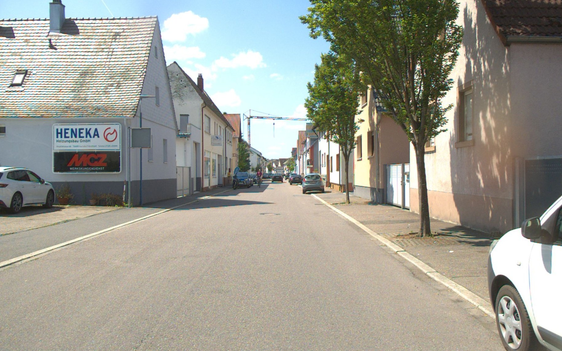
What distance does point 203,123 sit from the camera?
41231mm

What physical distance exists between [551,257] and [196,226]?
38.2ft

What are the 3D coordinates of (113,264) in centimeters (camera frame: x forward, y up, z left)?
(850, -144, 285)

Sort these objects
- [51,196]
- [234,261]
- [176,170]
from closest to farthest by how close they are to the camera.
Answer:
[234,261] < [51,196] < [176,170]

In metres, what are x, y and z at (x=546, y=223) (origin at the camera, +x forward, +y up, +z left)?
(3.59, -0.33, -1.92)

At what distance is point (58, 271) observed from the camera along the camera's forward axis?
8.11 metres

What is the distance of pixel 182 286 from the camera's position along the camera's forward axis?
6.86m

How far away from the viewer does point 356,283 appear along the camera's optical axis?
691 centimetres

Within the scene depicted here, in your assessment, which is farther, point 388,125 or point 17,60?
point 17,60

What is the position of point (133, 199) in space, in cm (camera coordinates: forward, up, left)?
(2241, -102, 662)

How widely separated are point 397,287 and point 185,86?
35.8 metres

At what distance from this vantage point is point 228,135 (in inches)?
2478

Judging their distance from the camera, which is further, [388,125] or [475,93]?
[388,125]

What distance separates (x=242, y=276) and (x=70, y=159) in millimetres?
17484

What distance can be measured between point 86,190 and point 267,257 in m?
16.1

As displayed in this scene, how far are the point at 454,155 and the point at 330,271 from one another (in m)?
7.80

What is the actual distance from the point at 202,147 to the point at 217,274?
111ft

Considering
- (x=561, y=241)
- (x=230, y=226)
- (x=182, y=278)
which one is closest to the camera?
(x=561, y=241)

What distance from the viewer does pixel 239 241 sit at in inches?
437

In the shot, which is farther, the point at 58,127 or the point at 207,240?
the point at 58,127

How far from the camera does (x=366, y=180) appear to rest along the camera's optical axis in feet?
90.2

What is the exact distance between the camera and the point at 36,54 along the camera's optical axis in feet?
82.4

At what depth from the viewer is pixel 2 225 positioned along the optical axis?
49.2 feet
